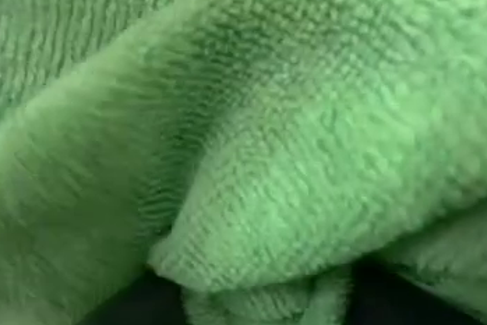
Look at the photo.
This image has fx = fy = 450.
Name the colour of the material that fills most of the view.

Green

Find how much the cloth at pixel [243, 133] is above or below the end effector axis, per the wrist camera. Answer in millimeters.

Up by 40 mm

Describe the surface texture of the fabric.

It has a soft, fuzzy texture with fine ribbed rows of short loops.

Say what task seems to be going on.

Handling a piece of fabric

